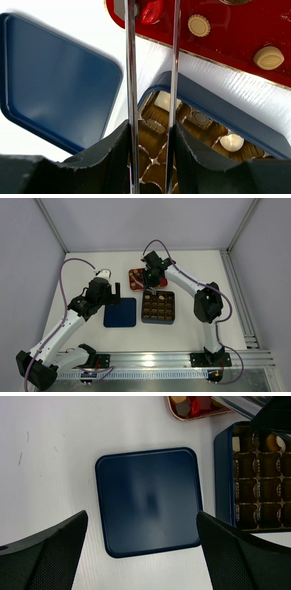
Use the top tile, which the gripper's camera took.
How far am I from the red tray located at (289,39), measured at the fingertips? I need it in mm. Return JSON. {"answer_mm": 158}
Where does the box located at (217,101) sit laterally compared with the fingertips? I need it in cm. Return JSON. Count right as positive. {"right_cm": 7}
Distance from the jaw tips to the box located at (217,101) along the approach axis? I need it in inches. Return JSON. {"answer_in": 2}
